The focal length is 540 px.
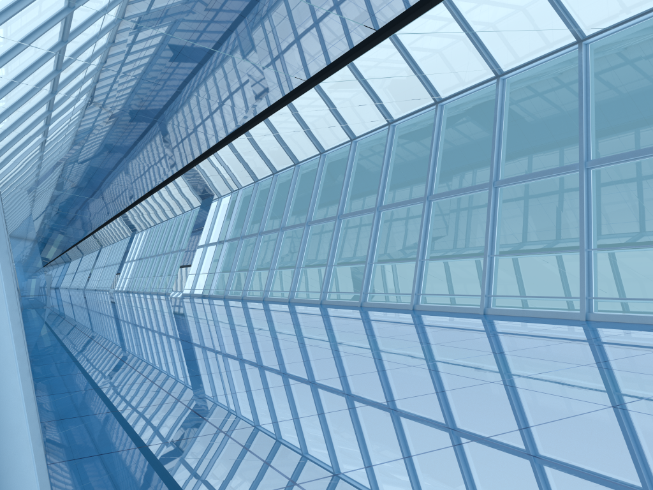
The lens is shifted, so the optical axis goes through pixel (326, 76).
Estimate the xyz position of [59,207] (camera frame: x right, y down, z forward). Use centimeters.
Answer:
(-1186, 579, 2400)

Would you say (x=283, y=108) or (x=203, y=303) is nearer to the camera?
(x=283, y=108)

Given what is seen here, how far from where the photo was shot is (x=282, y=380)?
171 inches

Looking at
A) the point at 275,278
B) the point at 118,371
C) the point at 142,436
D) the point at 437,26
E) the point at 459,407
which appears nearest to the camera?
the point at 142,436

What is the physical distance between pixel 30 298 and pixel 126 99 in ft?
47.2

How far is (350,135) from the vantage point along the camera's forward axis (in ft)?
49.5

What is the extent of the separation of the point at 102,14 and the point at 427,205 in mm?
7891

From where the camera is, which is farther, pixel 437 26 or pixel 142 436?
pixel 437 26

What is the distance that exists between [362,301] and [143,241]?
104 ft

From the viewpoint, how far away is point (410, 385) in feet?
12.9

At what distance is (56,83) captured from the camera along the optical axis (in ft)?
32.0

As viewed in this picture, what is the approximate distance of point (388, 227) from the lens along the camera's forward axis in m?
41.6

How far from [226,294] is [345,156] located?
76.8 feet

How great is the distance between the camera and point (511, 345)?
5615 millimetres

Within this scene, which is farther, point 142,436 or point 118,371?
point 118,371

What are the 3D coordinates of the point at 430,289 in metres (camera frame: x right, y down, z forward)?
(8.15, 16.67, 42.23)

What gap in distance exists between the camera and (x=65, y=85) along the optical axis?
386 inches

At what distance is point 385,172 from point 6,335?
42.9 feet

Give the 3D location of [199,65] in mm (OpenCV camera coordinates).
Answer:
(-1940, -172, 8234)

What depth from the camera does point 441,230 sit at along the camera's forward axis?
1774 inches

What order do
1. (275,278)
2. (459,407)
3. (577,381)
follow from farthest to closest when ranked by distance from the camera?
(275,278), (577,381), (459,407)

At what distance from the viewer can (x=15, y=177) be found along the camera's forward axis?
18.7 metres

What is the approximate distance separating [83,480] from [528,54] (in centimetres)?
903
